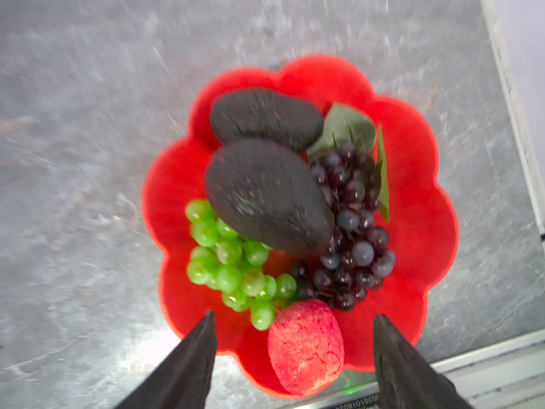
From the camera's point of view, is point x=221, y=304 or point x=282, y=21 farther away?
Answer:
Point x=282, y=21.
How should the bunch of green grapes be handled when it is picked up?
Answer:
The bunch should be gripped gently so that the individual grapes are not squeezed or pulled loose.
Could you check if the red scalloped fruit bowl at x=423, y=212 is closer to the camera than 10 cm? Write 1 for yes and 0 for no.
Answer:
0
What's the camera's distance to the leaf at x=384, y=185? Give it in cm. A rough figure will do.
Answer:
17 cm.
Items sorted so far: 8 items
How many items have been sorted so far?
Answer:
A total of 8 items have been sorted so far.
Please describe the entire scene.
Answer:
A red bowl with a scalloped rim rests on a mottled grey surface and holds green grapes, dark purple grapes with leaves, two dark oblong items and a red, apple-like fruit. Two dark gripper fingers extend into view from the bottom edge. Pale edges or strips are visible along the right side and at the lower right.
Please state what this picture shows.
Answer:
The picture shows a red, scalloped bowl of assorted fruit on a grey surface, with dark gripper fingers at the lower edge.
